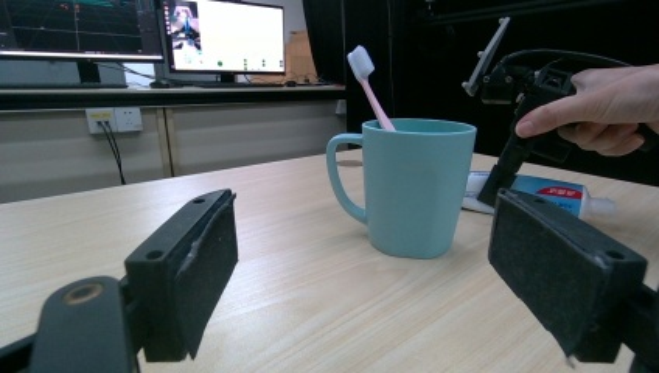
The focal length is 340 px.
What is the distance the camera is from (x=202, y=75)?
1.797 metres

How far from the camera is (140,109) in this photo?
1286 millimetres

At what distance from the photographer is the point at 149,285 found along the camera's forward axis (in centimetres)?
6.2

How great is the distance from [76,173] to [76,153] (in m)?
0.073

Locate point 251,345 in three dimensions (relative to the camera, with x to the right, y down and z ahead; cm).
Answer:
(-4.2, 8.5, 17.9)

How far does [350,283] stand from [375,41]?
4.378 ft

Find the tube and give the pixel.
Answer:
(550, 193)

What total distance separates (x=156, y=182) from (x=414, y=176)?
364 mm

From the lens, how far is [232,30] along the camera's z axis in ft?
5.483

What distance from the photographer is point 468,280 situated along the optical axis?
23.9cm

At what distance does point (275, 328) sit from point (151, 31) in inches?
68.35

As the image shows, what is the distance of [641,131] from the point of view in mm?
284

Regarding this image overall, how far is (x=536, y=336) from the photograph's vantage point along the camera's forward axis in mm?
187

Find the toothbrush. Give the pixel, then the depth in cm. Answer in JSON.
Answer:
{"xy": [376, 104], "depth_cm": 29.4}

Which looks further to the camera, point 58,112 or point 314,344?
point 58,112

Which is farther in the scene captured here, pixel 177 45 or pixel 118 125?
pixel 177 45

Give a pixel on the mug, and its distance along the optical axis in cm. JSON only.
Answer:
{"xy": [420, 187], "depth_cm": 24.2}

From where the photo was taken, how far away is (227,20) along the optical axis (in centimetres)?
164.9

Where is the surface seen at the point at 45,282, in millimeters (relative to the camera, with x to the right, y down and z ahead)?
(-198, 66, 233)

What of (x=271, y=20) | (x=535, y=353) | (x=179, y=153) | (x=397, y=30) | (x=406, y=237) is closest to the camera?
(x=535, y=353)
